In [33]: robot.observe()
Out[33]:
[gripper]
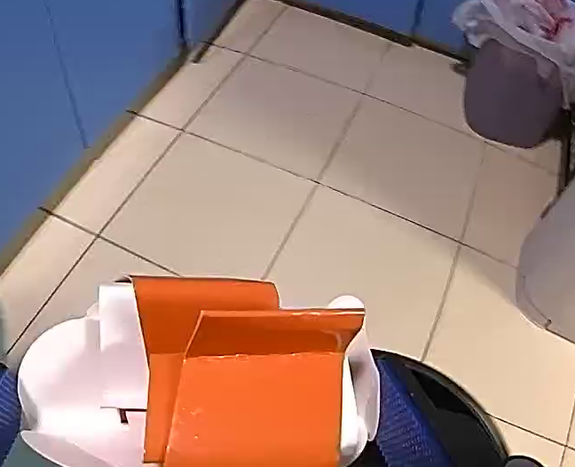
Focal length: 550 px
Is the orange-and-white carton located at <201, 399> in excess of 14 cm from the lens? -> No
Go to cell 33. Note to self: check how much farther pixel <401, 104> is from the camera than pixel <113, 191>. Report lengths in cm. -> About 21.6 cm
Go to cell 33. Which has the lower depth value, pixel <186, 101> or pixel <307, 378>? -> Pixel <307, 378>
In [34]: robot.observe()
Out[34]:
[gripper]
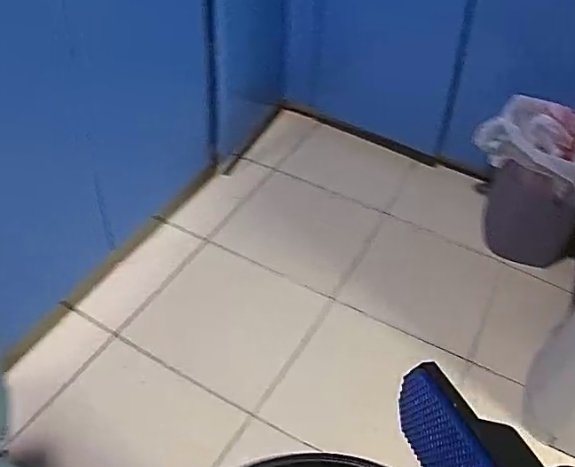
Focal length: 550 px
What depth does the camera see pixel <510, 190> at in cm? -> About 110.9 cm
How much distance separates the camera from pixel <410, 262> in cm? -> About 117.1 cm
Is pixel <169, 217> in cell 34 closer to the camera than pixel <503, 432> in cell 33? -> No
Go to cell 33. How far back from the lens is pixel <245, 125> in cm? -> About 112.8 cm
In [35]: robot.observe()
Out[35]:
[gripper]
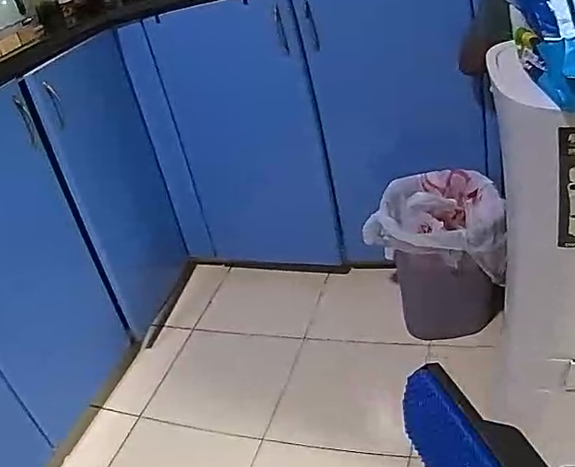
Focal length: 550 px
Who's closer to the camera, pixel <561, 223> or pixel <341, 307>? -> Pixel <561, 223>
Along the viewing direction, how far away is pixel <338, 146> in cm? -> About 125.7 cm
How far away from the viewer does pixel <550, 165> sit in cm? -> About 47.7 cm
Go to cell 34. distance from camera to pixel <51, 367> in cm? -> About 89.9 cm
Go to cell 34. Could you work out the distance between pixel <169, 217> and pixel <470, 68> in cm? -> About 78.8 cm
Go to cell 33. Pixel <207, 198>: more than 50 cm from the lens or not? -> Yes
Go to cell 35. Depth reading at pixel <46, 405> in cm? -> About 102.0 cm
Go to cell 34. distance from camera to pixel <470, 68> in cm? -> About 120.7 cm
